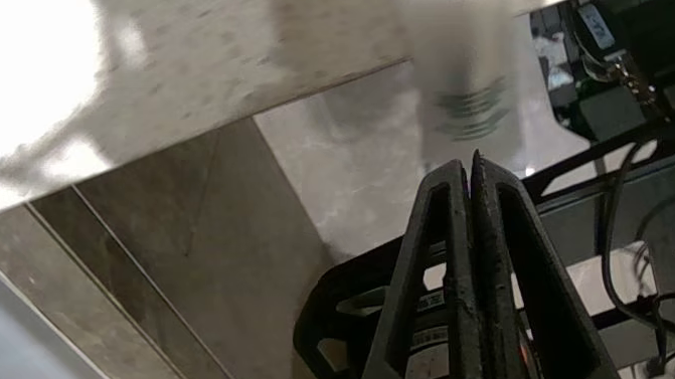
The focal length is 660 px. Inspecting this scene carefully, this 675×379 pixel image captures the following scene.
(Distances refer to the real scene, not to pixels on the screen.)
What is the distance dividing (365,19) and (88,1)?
7.6 centimetres

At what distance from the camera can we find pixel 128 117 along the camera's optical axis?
20.8 centimetres

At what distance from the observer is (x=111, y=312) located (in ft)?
1.804

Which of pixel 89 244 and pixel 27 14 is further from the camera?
pixel 89 244

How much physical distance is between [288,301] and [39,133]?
743 millimetres

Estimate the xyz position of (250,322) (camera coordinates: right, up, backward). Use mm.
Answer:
(-100, -157, -786)

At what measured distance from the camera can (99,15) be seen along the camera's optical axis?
0.191 meters

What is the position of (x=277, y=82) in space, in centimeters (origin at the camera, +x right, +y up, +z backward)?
(-1.7, 3.2, -20.3)

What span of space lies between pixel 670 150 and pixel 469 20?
6.95 inches

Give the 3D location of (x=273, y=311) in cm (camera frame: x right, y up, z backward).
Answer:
(-8.1, -15.8, -86.0)

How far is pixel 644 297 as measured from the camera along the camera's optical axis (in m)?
0.357

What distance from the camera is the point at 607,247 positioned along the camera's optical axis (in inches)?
13.00

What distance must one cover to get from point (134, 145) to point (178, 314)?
17.96 inches

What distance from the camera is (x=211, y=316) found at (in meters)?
0.702

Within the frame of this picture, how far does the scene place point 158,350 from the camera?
1.923ft

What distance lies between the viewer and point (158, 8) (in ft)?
0.625

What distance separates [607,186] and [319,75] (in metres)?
0.183

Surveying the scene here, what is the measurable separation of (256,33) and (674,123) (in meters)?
0.239

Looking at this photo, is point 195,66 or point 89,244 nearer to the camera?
point 195,66

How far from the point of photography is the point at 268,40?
196mm

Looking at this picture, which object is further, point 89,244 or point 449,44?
point 89,244
